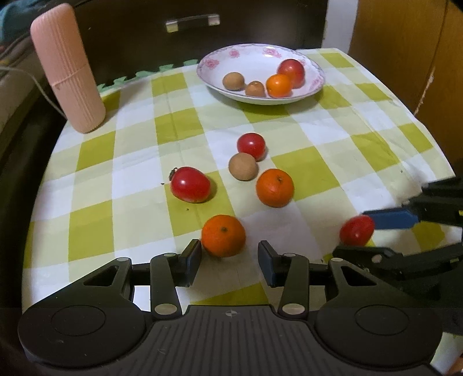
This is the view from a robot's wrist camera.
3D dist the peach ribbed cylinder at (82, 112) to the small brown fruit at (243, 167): 8.9 inches
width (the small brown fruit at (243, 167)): 1.0 inches
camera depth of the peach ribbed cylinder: 8.7 inches
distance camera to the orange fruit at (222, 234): 5.8 inches
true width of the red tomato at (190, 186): 1.3 inches
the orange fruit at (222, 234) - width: 1.3 inches
